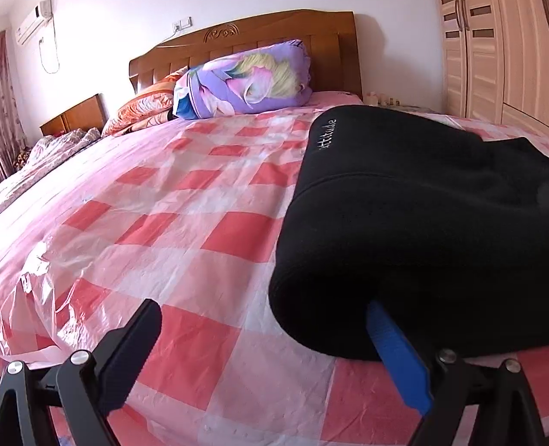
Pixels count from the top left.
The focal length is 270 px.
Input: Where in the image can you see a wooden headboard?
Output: column 249, row 32
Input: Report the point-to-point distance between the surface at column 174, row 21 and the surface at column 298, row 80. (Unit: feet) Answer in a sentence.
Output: They're about 4.4 ft apart.
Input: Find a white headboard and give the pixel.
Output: The camera can't see the white headboard from here.
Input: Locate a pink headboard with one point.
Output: I'd need a view that shows the pink headboard, and this one doesn't.
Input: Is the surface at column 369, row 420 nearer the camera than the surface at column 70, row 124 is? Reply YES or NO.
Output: YES.
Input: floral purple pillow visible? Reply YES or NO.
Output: YES.
